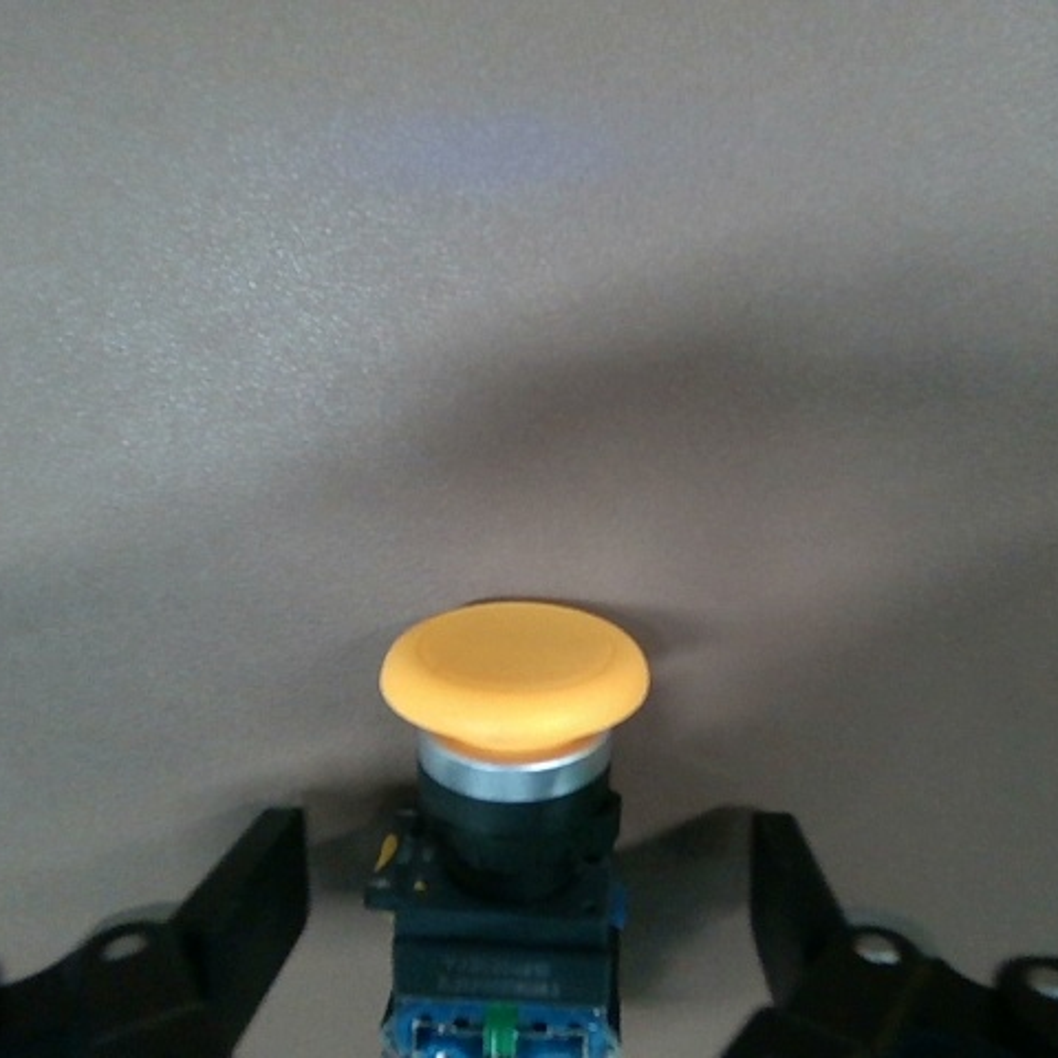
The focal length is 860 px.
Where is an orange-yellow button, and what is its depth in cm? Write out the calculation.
Location: (516, 682)
Edge pixels: (382, 681), (646, 681)
Size in pixels = 646 - 382 = 264 px
True size ≈ 3.8 cm
Distance from the camera = focal length · true size / size in pixels = 860 · 3.8 / 264 = 12.4 cm
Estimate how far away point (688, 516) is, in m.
0.141
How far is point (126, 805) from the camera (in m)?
0.152
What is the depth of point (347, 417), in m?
0.138
